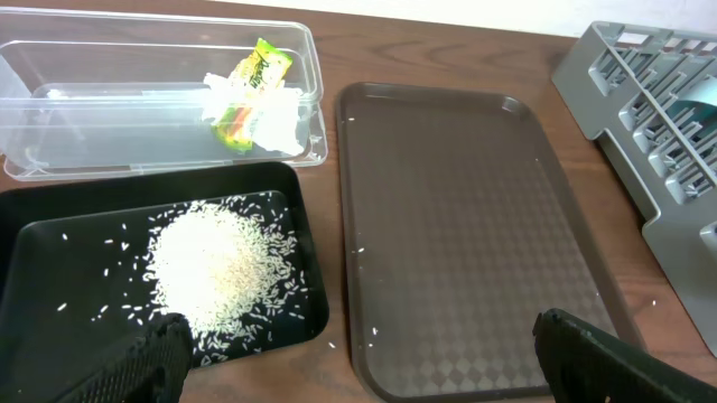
Q1. Would a move to the left bring the gripper in line with the black tray at <53, 345>? Return a boolean.
A1. true

Q2. Find the depth of the black tray at <53, 345>.
A2. 11.6 inches

Q3. How far above or below the gripper's pointing line does the black tray at <53, 345> sit in the in-hand camera?
A3. 6.4 inches down

